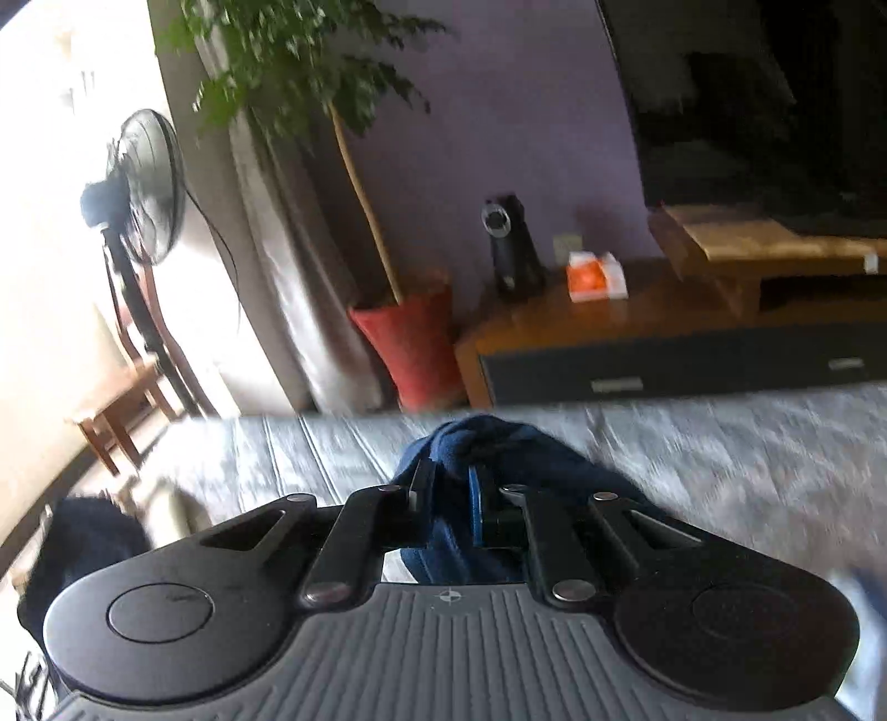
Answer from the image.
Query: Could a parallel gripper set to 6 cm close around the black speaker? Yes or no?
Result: No.
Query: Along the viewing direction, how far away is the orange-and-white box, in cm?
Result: 85.9 cm.
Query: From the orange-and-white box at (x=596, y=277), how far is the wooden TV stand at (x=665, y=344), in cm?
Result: 22.7 cm.
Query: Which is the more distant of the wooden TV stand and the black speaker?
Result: The black speaker.
